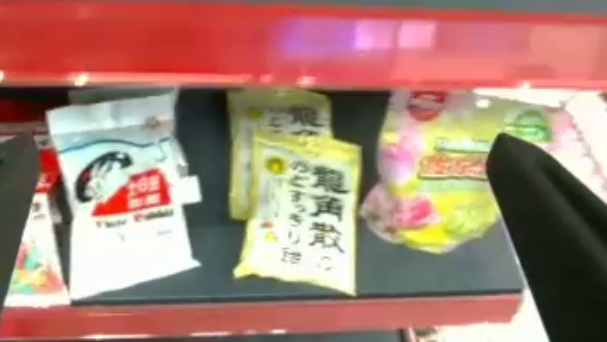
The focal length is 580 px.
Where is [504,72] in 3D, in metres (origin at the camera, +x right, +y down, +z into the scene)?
(0.103, -0.052, 0.327)

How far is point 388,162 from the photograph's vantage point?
63.4 cm

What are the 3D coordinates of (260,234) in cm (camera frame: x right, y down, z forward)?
(-5.0, 7.1, 65.6)

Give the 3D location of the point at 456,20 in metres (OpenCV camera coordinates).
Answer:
(0.074, -0.075, 0.306)

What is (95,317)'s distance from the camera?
2.003ft

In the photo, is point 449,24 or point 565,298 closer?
point 565,298

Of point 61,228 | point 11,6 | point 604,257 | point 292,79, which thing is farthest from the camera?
point 61,228

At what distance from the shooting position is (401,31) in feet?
0.990

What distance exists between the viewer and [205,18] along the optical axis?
0.902 feet

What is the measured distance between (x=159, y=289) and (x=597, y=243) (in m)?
0.571

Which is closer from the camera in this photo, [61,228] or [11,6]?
[11,6]

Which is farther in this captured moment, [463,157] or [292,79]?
[463,157]

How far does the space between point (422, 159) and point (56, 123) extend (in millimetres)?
405

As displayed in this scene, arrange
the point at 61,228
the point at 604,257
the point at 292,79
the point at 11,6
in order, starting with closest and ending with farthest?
the point at 604,257, the point at 11,6, the point at 292,79, the point at 61,228

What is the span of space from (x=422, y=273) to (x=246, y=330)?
21.4cm

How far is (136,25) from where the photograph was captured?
269 millimetres

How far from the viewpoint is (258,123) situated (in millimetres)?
742

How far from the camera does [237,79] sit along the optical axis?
0.958 ft

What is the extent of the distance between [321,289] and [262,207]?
0.112 metres

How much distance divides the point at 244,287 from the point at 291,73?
0.394m

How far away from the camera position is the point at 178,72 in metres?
0.285

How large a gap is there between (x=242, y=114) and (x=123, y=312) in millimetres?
288

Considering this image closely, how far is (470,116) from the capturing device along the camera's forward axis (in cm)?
60.2
